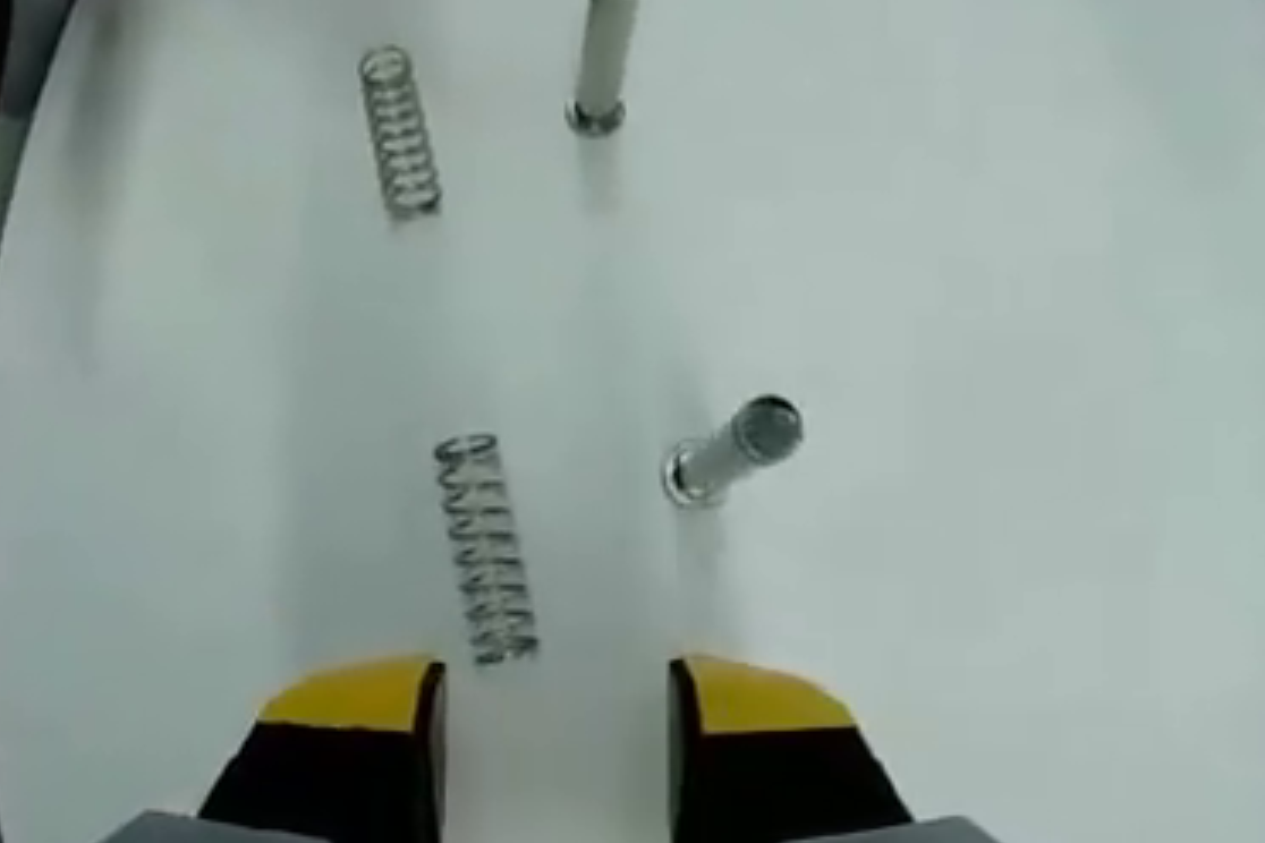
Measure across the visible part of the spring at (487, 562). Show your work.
True span ≈ 5.4 cm
Edge pixels: (460, 436), (509, 658)
Span in pixels = sqrt((509 - 460)^2 + (658 - 436)^2) = 227 px
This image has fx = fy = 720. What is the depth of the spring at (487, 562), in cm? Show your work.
Distance = focal length * true span / span in pixels = 720 * 5.4 / 227 = 17.1 cm
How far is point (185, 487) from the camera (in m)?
0.167
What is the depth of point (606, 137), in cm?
19.9
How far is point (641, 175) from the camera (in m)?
0.196
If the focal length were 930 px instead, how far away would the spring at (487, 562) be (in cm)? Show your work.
Distance = focal length * true span / span in pixels = 930 * 5.4 / 227 = 22.1 cm
